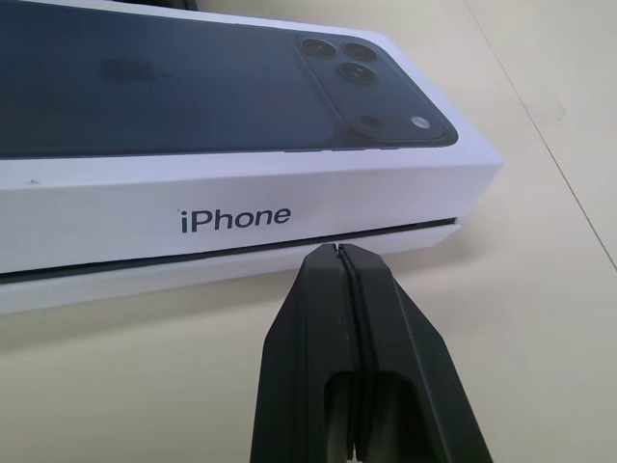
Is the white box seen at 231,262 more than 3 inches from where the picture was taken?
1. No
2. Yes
2
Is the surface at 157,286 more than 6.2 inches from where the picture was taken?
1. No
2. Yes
1
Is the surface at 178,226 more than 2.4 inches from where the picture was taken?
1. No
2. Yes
2
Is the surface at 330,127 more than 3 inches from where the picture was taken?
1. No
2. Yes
2
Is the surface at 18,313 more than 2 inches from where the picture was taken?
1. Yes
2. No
1
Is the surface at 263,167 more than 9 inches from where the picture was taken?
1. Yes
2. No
2
